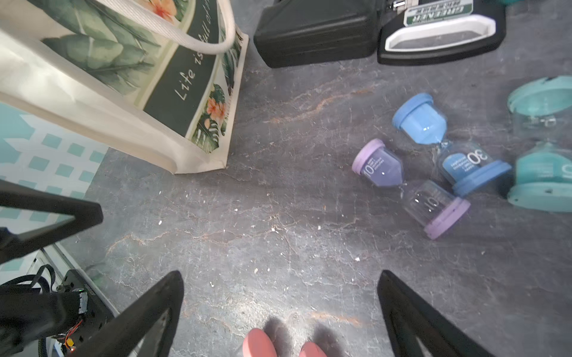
Input: Suppose the lens faces north horizontally: is the handle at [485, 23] more to the east or west of the image centre?
Output: east
Input: Would the right arm have the shorter reach to the handle, if arms stood at the photo's left and right edges?
Output: yes
